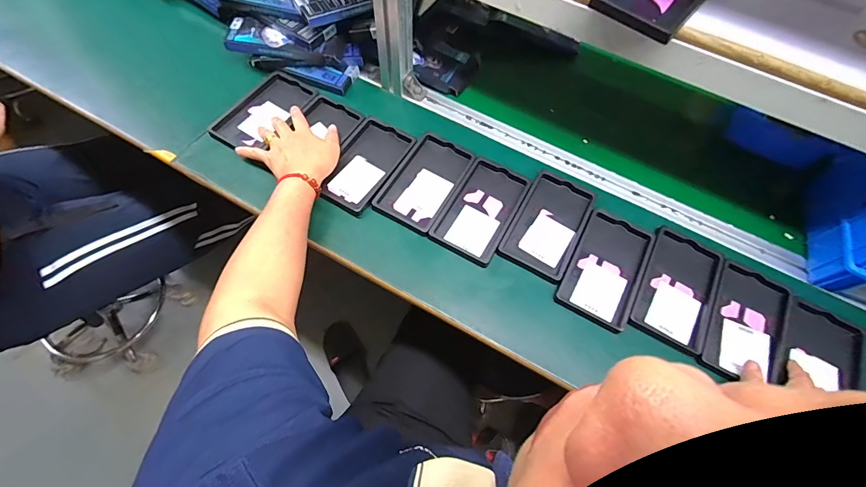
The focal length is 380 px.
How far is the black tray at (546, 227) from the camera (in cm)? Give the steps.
Edge pixels: (570, 182), (527, 268)
Physical size ~ 13.8 cm
Size in the image = sqrt((570 - 527)**2 + (268 - 182)**2) = 96 px
Distance = focal length * physical size / size in the image = 380 * 13.8 / 96 = 54.6 cm
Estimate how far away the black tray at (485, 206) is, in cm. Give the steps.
Edge pixels: (504, 167), (457, 251)
Physical size ~ 14.0 cm
Size in the image = sqrt((504 - 457)**2 + (251 - 167)**2) = 96 px
Distance = focal length * physical size / size in the image = 380 * 14.0 / 96 = 55.4 cm
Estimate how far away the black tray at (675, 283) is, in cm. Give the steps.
Edge pixels: (694, 240), (663, 339)
Physical size ~ 13.9 cm
Size in the image = sqrt((694 - 663)**2 + (339 - 240)**2) = 104 px
Distance = focal length * physical size / size in the image = 380 * 13.9 / 104 = 50.8 cm
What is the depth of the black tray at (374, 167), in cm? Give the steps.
Edge pixels: (394, 127), (335, 204)
Physical size ~ 14.5 cm
Size in the image = sqrt((394 - 335)**2 + (204 - 127)**2) = 97 px
Distance = focal length * physical size / size in the image = 380 * 14.5 / 97 = 56.8 cm
